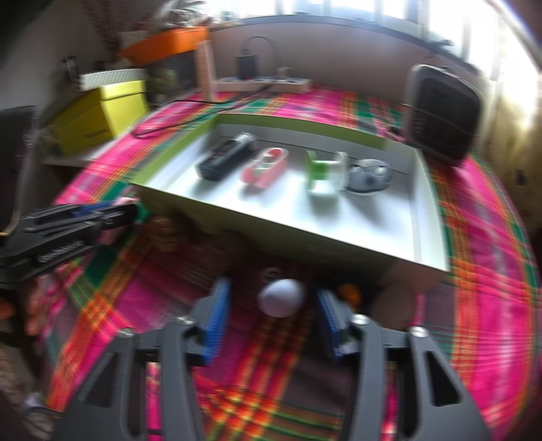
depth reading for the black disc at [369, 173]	159 mm
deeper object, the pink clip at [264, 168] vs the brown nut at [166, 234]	the pink clip
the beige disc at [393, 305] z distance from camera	96 mm
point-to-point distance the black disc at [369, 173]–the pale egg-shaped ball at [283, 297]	127 mm
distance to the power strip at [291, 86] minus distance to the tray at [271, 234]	256 mm
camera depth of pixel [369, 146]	188 mm
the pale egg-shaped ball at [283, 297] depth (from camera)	101 mm
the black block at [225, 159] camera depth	184 mm
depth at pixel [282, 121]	208 mm
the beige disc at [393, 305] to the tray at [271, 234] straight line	82 mm
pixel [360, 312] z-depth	112 mm
